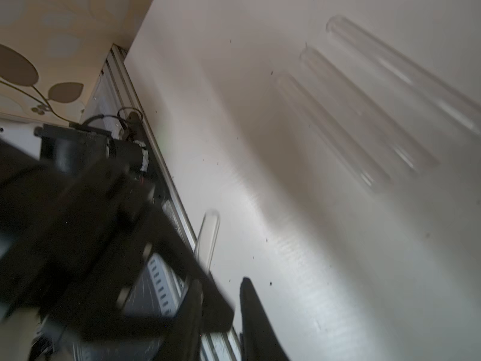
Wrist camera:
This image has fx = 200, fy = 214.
* **left or right from the fingertips to the test tube at x=406, y=154:** right
* **tool tip to the test tube at x=406, y=154 along axis (meters):** 0.092
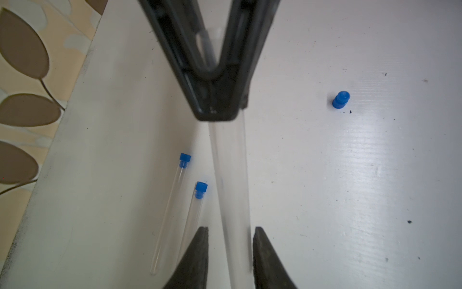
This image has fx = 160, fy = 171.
* **left or right from the fingertips to the blue stopper at x=342, y=97:** right
* **tool tip to the blue stopper at x=342, y=97 along axis (meters):** 0.145
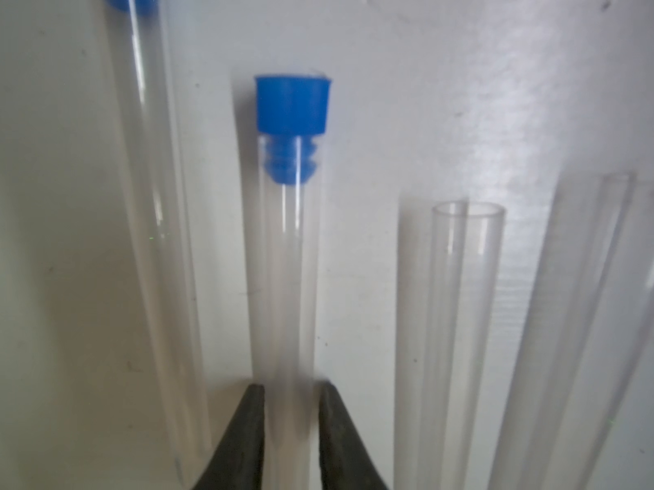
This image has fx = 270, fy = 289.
* **tool tip to the test tube at x=302, y=133 along axis (meters):** 0.005
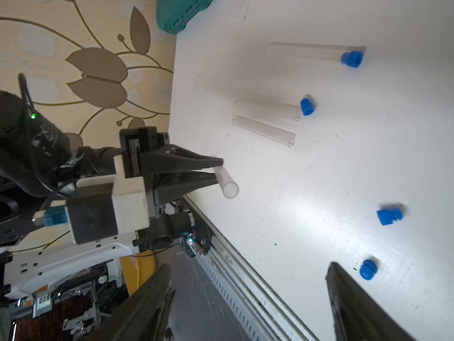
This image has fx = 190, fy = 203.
* **tool tip to the test tube at x=283, y=136 along axis (meters):** 0.234
